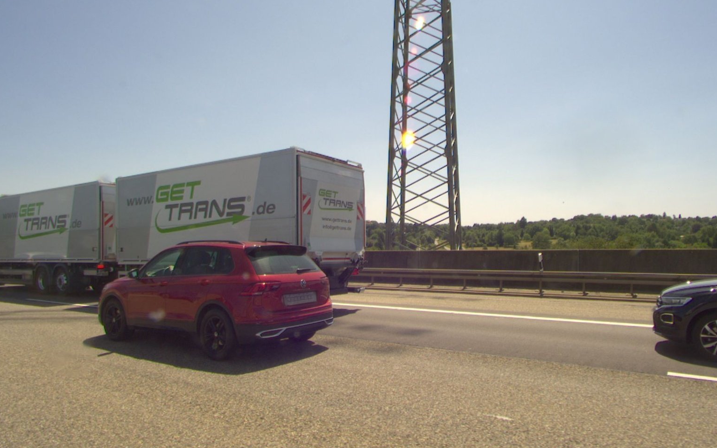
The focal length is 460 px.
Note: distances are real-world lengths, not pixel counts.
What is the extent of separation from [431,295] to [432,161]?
2892cm

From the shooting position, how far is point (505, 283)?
1615cm

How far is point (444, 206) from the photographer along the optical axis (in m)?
42.2

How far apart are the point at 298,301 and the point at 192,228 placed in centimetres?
683

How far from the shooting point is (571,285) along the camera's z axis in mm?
14867

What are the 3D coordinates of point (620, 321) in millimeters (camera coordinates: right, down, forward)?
(5594, 1997, 9359)

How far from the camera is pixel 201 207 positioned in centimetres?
1201

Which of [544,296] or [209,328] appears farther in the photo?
[544,296]

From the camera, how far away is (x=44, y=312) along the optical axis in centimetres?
1187

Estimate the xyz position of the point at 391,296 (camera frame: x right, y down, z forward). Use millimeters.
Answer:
(1128, 2321, 15127)

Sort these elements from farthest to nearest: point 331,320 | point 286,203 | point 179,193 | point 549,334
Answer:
point 179,193 → point 286,203 → point 549,334 → point 331,320

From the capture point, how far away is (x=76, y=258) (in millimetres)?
15807

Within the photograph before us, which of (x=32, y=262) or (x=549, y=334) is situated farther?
(x=32, y=262)

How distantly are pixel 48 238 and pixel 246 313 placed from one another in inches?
568

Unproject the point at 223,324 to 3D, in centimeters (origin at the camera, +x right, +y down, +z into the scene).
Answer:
(-187, 135, 646)

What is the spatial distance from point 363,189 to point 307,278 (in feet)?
18.9

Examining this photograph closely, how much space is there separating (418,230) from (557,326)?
39991 millimetres

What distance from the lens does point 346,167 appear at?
11.7 m

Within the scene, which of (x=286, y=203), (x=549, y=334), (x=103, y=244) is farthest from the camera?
(x=103, y=244)

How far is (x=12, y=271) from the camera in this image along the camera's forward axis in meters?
18.7

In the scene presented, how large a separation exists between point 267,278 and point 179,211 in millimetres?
7430

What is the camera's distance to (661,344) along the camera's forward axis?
7.04 meters

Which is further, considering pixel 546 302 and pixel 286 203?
pixel 546 302
